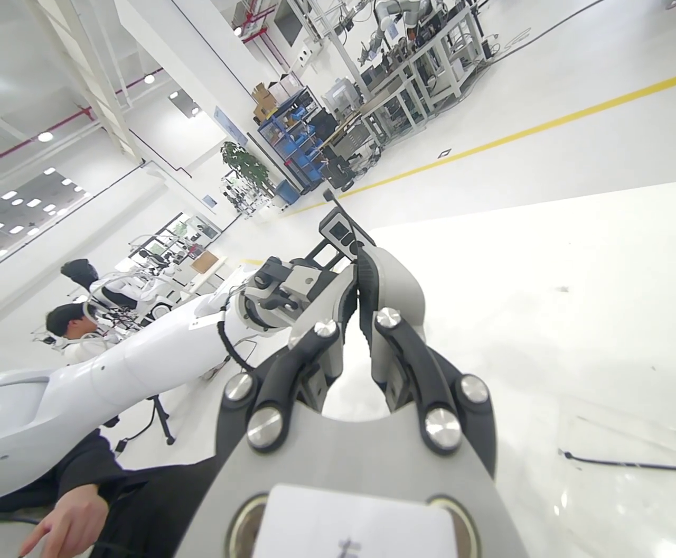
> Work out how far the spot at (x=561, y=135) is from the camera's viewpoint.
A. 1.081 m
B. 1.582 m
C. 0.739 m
B. 1.582 m
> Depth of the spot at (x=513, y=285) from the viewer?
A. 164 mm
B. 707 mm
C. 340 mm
C. 340 mm
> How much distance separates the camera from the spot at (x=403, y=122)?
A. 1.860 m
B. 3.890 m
B. 3.890 m
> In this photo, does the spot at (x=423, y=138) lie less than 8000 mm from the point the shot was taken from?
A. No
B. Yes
B. Yes
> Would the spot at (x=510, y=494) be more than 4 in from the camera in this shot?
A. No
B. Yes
B. Yes
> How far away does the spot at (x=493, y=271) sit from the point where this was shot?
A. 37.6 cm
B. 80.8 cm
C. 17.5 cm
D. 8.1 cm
A. 37.6 cm
